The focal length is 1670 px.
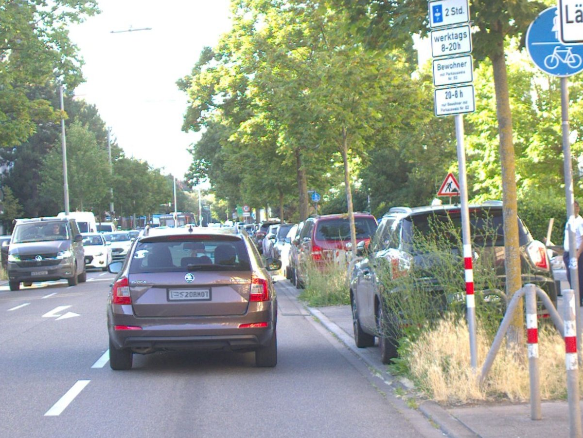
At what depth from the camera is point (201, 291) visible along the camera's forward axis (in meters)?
15.8

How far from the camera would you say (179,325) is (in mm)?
15829

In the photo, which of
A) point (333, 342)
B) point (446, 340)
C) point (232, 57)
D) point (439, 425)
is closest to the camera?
point (439, 425)

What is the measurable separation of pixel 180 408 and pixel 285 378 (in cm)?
273

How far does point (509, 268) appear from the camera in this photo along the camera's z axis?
1605 centimetres

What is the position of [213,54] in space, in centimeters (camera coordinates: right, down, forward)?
(-242, -507, 5179)

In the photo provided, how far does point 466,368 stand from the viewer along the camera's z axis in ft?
45.2

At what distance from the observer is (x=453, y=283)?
1559 centimetres

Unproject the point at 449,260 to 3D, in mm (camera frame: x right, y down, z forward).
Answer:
(1467, 388, 15567)

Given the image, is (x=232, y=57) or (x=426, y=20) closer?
(x=426, y=20)

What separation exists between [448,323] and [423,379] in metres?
0.99

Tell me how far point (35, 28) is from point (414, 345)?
85.3 ft

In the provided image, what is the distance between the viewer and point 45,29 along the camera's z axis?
40.8 meters

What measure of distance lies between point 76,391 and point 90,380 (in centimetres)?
113

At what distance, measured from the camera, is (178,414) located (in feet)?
42.6

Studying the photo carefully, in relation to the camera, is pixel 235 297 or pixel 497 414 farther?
pixel 235 297

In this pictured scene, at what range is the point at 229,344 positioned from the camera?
15774 mm

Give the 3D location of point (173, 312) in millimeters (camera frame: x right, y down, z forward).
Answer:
(-1124, 879, 15843)

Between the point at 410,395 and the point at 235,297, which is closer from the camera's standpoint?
the point at 410,395

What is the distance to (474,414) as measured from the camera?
12601mm

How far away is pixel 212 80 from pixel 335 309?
21725mm

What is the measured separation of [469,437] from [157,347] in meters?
5.18

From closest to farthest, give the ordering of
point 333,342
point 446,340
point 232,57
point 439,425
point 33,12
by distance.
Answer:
point 439,425, point 446,340, point 333,342, point 33,12, point 232,57
